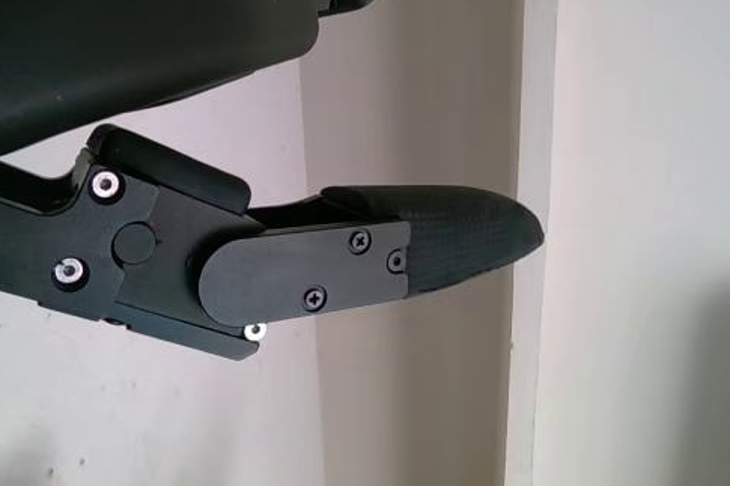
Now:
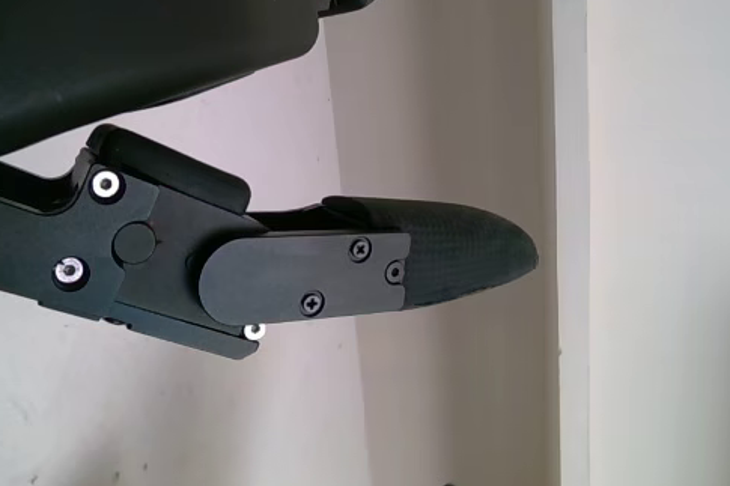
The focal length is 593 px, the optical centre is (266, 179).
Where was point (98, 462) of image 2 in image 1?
[30, 462]
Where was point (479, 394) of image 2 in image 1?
[431, 393]
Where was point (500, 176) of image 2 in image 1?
[465, 183]
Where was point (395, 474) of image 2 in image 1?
[345, 465]
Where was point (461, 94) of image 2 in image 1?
[432, 98]
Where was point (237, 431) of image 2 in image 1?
[182, 426]
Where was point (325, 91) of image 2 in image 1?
[298, 86]
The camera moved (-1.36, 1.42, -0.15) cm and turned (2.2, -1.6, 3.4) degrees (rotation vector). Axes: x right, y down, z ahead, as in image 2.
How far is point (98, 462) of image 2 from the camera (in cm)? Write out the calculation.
Match in image 1: (30, 462)
Lens distortion: small
Without the rotation = (30, 462) rotated by (-2.2, 1.6, -3.4) degrees = (62, 501)
Shift in y = 501 - 462 = 39 px
Pixels from centre = 501 - 179 = 322 px
Depth = (focal length · move down - pixels from centre · move ahead) / shift = (593 · 1.42 - 322 · (-0.15)) / 39 = (842.06 - (-48.3)) / 39 = 890.36 / 39 = 22.8 cm
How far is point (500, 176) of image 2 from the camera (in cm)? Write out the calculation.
Match in image 1: (465, 183)
Lens distortion: small
Without the rotation = (465, 183) rotated by (-2.2, 1.6, -3.4) degrees = (484, 193)
Shift in y = 193 - 176 = 17 px
Pixels from centre = 193 - 179 = 14 px
Depth = (focal length · move down - pixels from centre · move ahead) / shift = (593 · 1.42 - 14 · (-0.15)) / 17 = (842.06 - (-2.1)) / 17 = 844.16 / 17 = 49.7 cm
